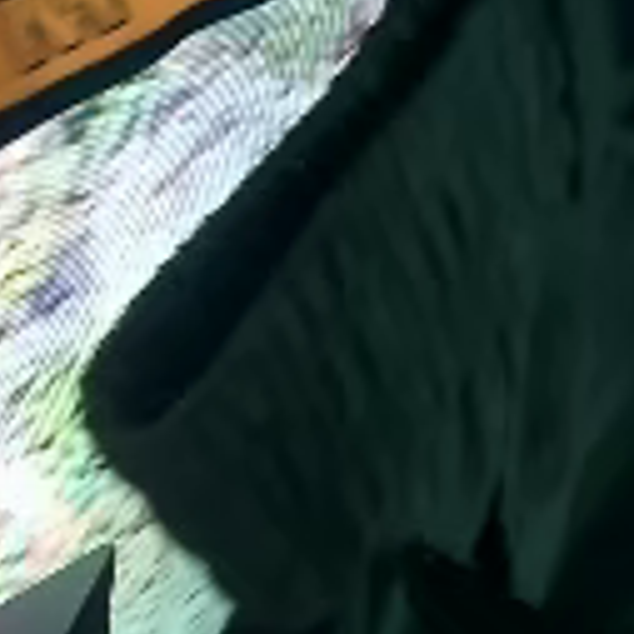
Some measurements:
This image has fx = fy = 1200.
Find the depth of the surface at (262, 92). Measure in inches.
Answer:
6 inches or so.
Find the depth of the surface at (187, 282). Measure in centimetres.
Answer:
It's 16 centimetres away.
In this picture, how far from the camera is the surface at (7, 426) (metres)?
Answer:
The depth is 0.14 metres.
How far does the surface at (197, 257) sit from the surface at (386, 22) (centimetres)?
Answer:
That's roughly 5 centimetres.
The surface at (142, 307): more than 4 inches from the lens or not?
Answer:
yes
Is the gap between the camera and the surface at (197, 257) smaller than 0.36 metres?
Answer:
yes
